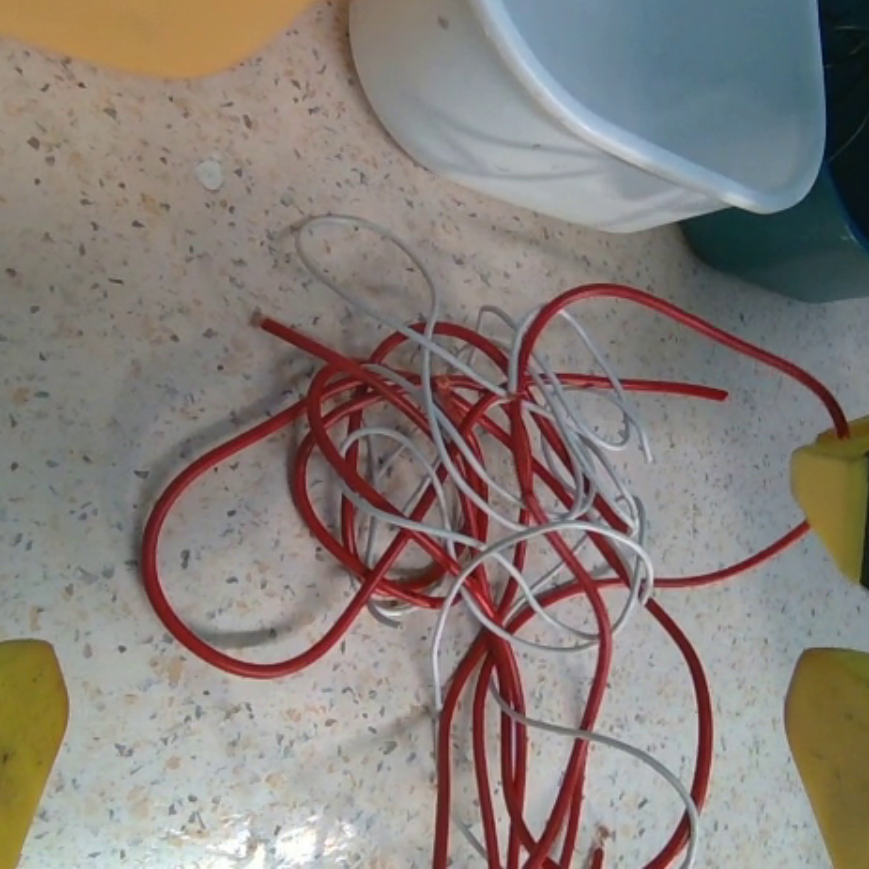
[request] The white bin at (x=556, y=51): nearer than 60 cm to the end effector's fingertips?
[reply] Yes.
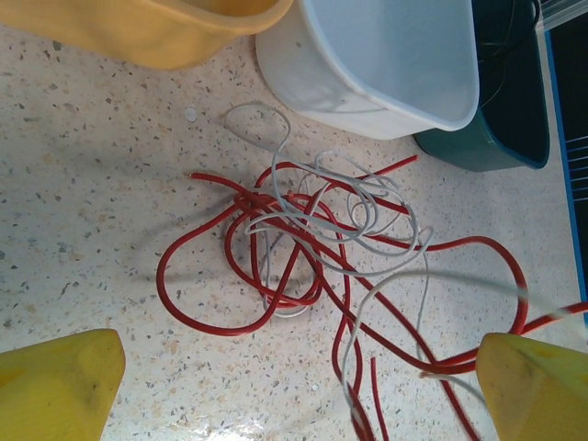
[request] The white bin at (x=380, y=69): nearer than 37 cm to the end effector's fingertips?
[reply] Yes.
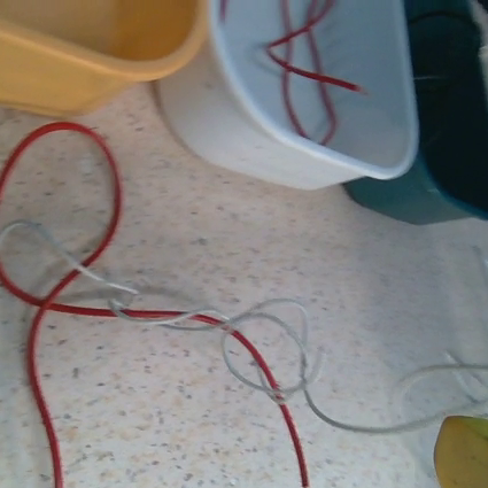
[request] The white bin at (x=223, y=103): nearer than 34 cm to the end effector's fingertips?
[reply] Yes.
